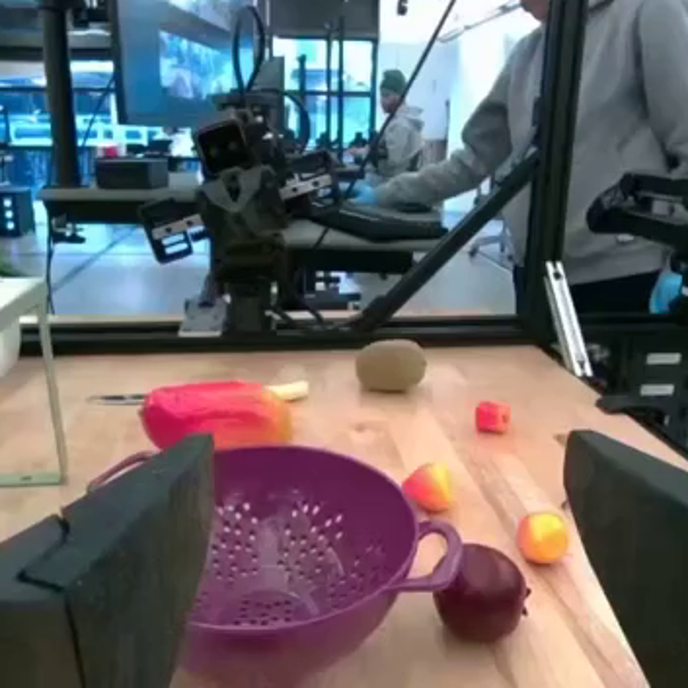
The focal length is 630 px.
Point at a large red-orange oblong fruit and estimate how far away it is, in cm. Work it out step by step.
Location: (234, 412)
Opposite edges: (141, 415), (289, 415)
Apparent span = 289 - 141 = 148 px
Actual span: about 11.6 cm
Depth = focal length * actual span / apparent span = 630 * 11.6 / 148 = 49.4 cm
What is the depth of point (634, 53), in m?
0.922
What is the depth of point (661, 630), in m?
0.080
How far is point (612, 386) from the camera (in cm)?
83.9
